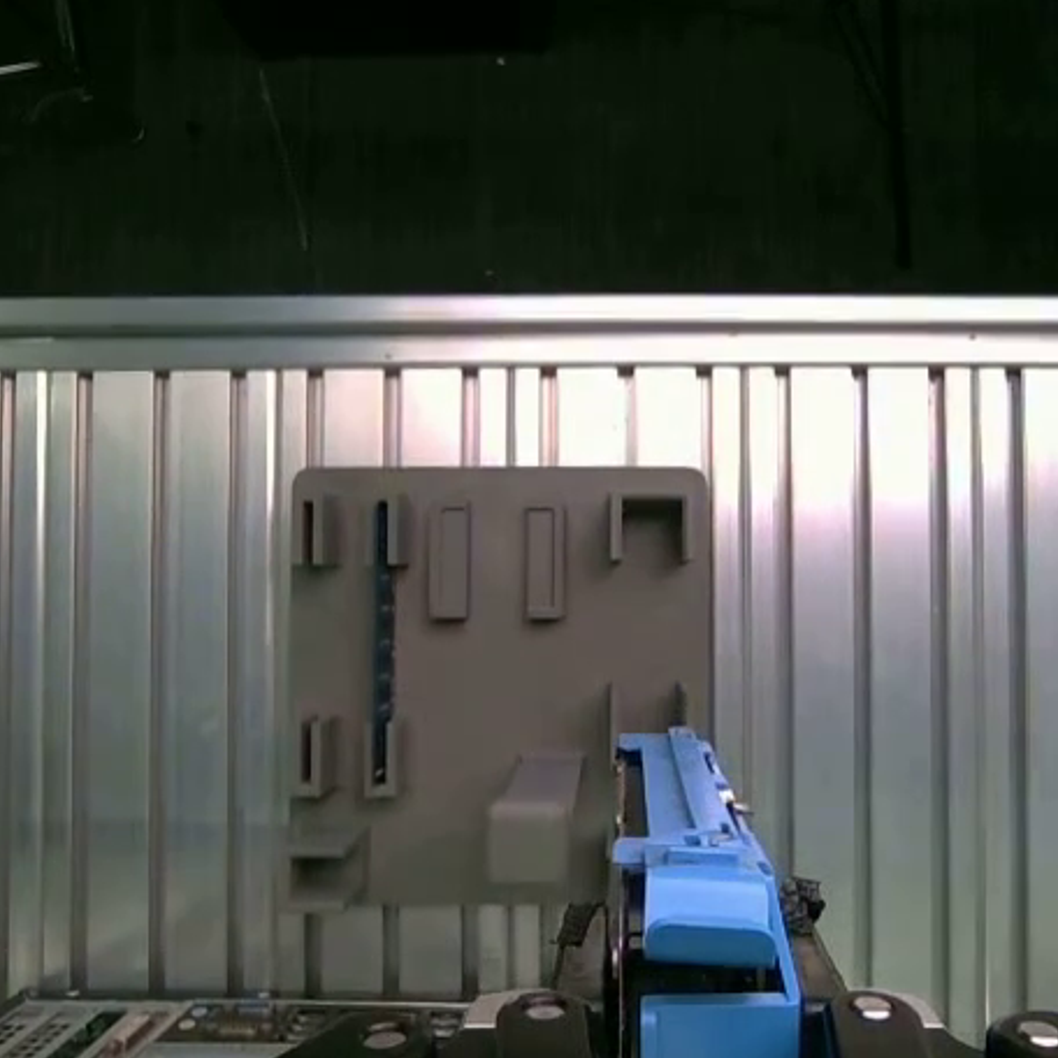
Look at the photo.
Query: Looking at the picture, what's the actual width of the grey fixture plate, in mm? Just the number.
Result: 210
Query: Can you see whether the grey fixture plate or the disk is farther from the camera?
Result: grey fixture plate
